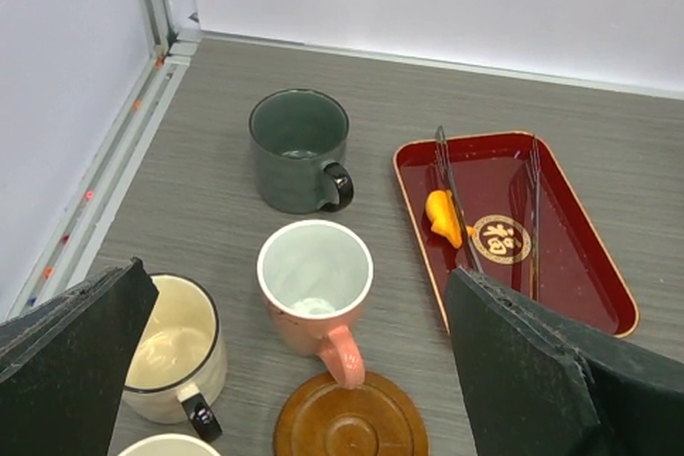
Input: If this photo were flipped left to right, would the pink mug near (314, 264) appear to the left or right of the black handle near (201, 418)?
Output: left
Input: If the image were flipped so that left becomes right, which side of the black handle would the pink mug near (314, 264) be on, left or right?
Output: left
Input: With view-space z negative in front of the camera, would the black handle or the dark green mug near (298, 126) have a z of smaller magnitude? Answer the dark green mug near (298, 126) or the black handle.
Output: the black handle
